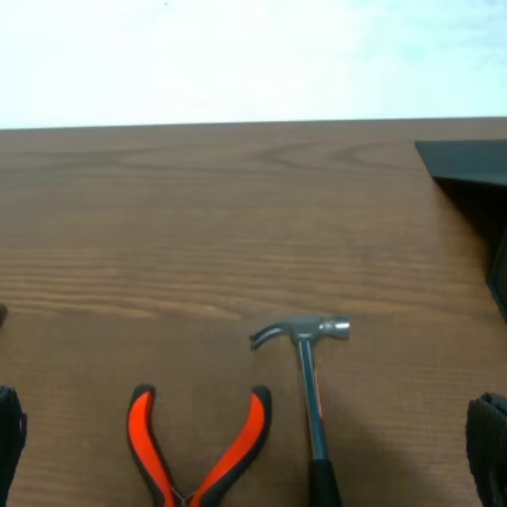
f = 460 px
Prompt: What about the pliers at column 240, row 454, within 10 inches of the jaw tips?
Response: yes

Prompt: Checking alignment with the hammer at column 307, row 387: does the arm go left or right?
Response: right

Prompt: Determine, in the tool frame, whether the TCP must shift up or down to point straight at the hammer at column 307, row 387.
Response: down

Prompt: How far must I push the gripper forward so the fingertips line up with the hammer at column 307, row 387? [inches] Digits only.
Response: 5.5

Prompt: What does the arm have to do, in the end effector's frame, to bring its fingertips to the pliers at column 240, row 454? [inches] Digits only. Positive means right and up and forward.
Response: [-0.1, -4.9, 3.8]

